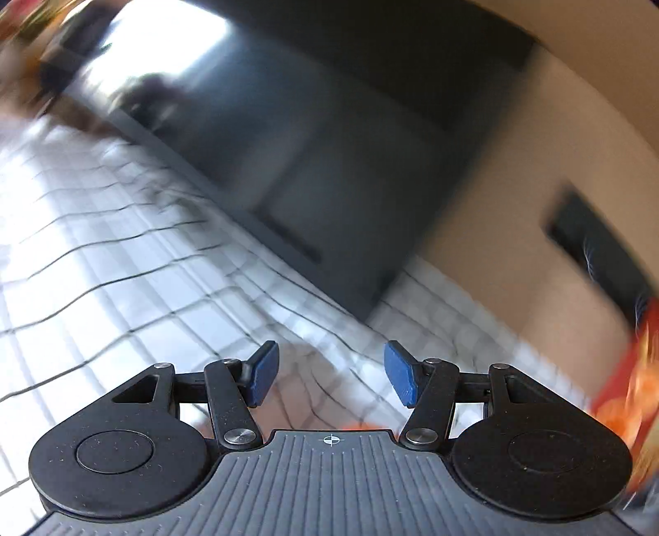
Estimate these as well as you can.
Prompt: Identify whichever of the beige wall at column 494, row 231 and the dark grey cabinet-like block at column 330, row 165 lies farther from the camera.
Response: the beige wall

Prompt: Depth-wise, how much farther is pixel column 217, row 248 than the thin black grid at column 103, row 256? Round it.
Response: 18 centimeters

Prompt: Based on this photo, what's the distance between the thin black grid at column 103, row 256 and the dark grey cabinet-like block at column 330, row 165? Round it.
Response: 22 centimeters

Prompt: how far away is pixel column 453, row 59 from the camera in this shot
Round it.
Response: 26 centimeters

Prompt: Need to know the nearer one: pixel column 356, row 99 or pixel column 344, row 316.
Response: pixel column 356, row 99

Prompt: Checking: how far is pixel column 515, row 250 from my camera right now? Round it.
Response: 37 centimeters

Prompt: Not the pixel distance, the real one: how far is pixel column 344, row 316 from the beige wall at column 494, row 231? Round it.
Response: 24 centimeters

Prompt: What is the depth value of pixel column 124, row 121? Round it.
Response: 34 centimeters

